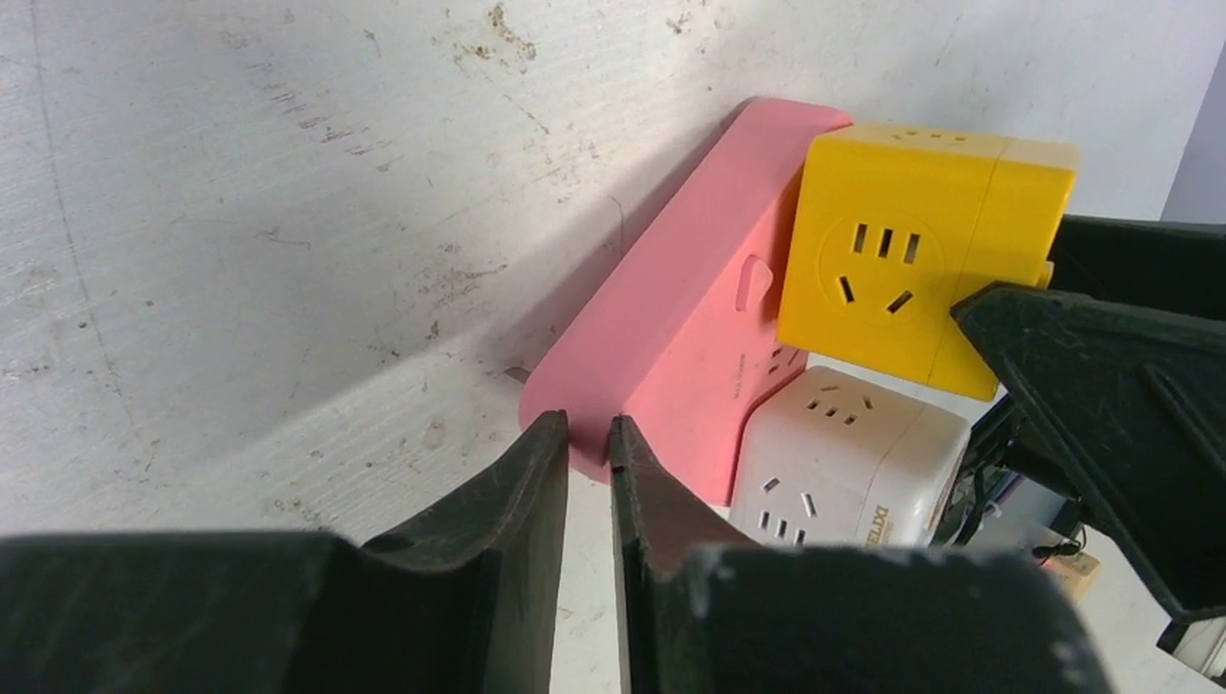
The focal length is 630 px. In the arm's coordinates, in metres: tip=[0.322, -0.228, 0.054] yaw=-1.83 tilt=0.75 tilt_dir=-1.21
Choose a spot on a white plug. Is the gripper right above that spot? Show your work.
White plug: pixel (853, 448)
Where the gripper would land: (558, 401)
Error right in the image ≈ 0.077 m
Error up in the image ≈ -0.025 m
Image right, in the arm's axes = (cos(yaw), sin(yaw)) = (cos(-1.83), sin(-1.83)) = (-0.256, -0.967)
Image up, in the arm's axes = (-sin(yaw), cos(yaw)) = (0.967, -0.256)
Move = error right × image right + error up × image up = 0.077 × (-0.256, -0.967) + (-0.025) × (0.967, -0.256) = (-0.044, -0.068) m
New position = tip + move = (0.322, -0.228) + (-0.044, -0.068) = (0.278, -0.296) m
Distance to move = √((-0.044)² + (-0.068)²) = 0.081 m
Lined up (within 0.02 m)? 0.081 ≥ 0.02, so no
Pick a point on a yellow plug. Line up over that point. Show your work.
Yellow plug: pixel (930, 210)
Where the gripper would land: (558, 401)
Error right in the image ≈ 0.079 m
Error up in the image ≈ 0.047 m
Image right, in the arm's axes = (cos(yaw), sin(yaw)) = (cos(-1.83), sin(-1.83)) = (-0.256, -0.967)
Image up, in the arm's axes = (-sin(yaw), cos(yaw)) = (0.967, -0.256)
Move = error right × image right + error up × image up = 0.079 × (-0.256, -0.967) + 0.047 × (0.967, -0.256) = (0.025, -0.088) m
New position = tip + move = (0.322, -0.228) + (0.025, -0.088) = (0.347, -0.316) m
Distance to move = √(0.025² + (-0.088)²) = 0.091 m
Already lined up (within 0.02 m)? 0.091 ≥ 0.02, so no
